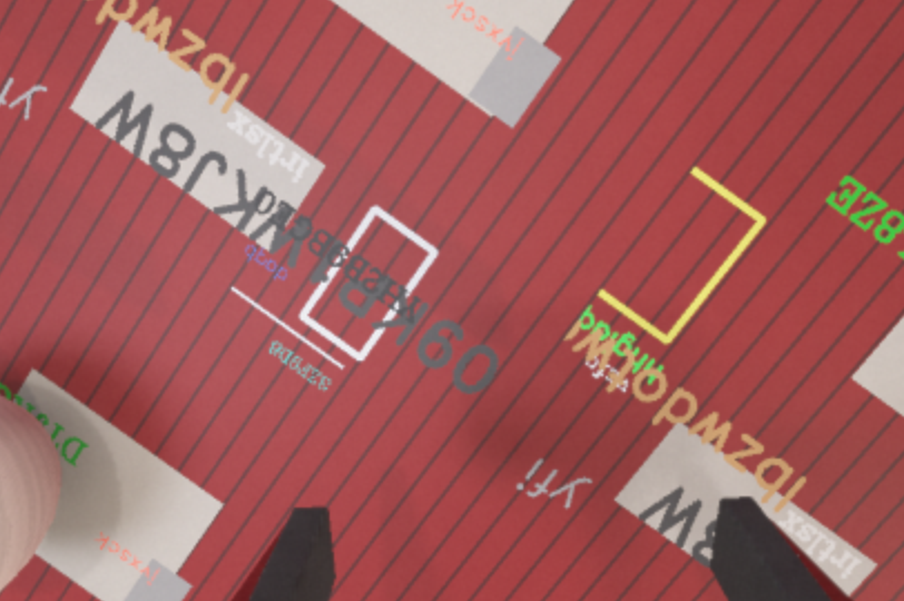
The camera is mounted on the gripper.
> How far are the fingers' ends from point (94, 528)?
150 mm
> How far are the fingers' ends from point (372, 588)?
81 mm
